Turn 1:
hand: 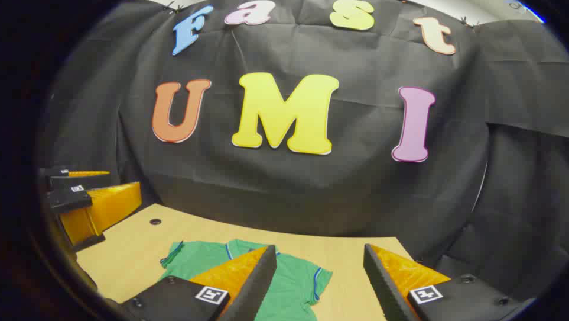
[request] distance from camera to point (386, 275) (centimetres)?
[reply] 7.7 cm
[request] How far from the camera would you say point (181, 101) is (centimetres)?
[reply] 69.4 cm
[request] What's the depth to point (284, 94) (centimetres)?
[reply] 63.3 cm
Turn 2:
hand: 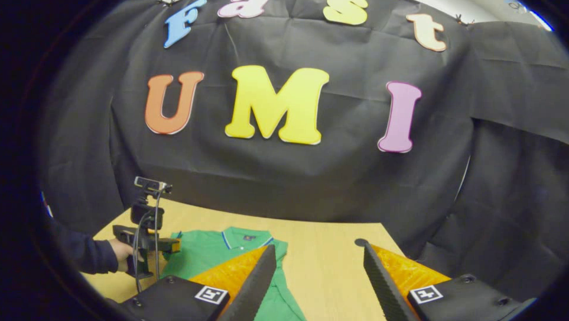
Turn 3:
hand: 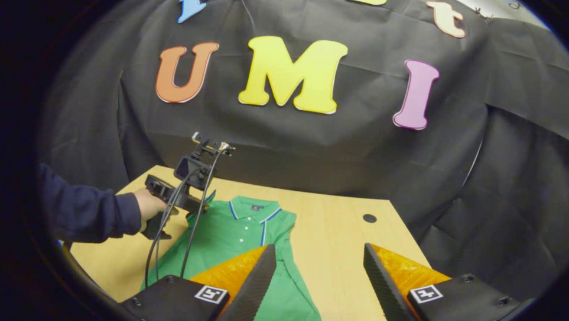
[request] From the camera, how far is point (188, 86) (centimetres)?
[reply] 66.4 cm
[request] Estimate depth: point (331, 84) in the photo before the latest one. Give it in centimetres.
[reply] 61.7 cm
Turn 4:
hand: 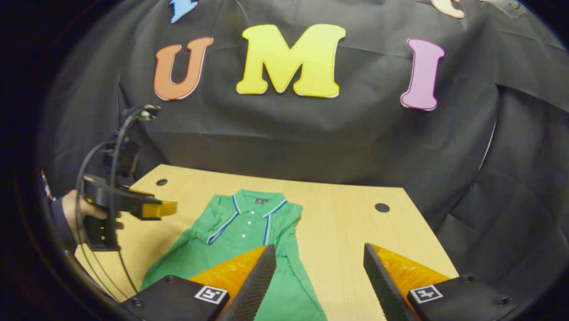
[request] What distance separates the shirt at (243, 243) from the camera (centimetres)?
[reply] 41.6 cm
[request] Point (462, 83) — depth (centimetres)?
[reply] 41.1 cm
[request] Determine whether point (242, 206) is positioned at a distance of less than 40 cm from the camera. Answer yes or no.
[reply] no
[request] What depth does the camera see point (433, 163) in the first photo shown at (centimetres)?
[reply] 53.9 cm
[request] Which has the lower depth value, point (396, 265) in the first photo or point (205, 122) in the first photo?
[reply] point (396, 265) in the first photo
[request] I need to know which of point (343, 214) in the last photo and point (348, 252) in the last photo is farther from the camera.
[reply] point (343, 214) in the last photo
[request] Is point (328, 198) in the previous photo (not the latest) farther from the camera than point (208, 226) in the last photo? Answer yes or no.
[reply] yes
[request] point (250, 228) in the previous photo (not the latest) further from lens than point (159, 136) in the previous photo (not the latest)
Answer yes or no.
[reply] no
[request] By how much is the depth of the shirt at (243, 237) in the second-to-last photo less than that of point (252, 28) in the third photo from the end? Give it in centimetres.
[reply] 13.2 cm
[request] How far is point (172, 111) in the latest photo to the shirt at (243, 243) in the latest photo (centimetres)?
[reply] 66.4 cm
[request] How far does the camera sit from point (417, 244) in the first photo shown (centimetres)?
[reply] 59.8 cm
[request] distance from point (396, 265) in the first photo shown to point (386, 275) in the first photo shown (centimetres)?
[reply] 1.5 cm
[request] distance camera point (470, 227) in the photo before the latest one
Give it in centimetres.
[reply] 46.4 cm
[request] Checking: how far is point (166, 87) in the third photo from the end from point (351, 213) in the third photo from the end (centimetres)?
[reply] 102.6 cm
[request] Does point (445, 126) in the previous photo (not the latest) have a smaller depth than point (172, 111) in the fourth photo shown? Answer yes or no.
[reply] yes
